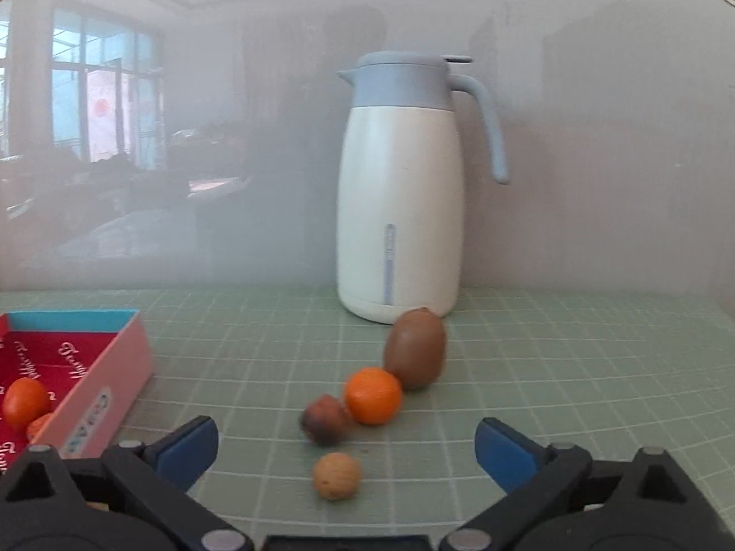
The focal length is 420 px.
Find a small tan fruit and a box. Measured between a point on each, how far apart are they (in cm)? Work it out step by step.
Small tan fruit: pixel (337, 471), depth ≈ 21.2 cm
Box: pixel (85, 398), depth ≈ 21.6 cm
Difference across the image ≈ 15.8 cm
Depth difference = 21.6 − 21.2 = 0.4 cm
Distance = √(difference across the image² + depth difference²) = √(15.8² + 0.4²) = 15.8 cm
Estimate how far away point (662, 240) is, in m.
0.468
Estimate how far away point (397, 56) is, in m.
0.313
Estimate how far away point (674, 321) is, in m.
0.409
